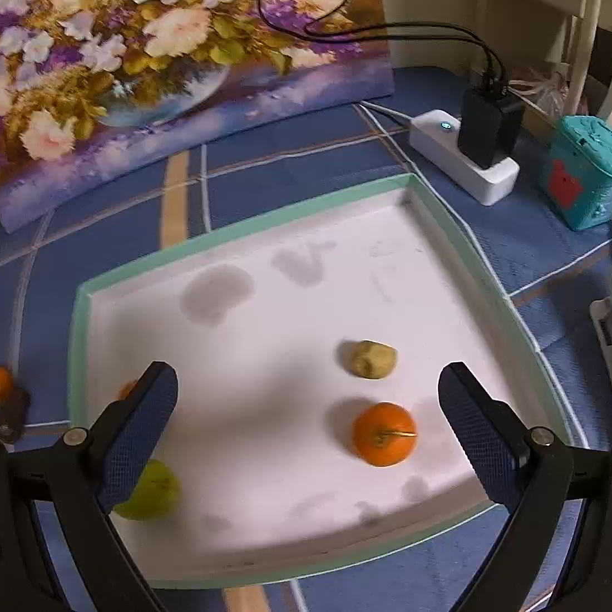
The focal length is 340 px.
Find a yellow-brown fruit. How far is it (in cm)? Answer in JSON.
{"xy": [374, 359], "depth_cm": 18.7}
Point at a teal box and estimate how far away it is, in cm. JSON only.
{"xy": [591, 173], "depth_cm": 19.7}
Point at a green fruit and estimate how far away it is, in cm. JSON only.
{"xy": [149, 493], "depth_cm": 14.5}
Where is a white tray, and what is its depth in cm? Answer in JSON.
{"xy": [270, 334], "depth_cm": 22.8}
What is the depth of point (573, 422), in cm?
15.9
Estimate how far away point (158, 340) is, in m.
0.236
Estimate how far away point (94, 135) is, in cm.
33.3
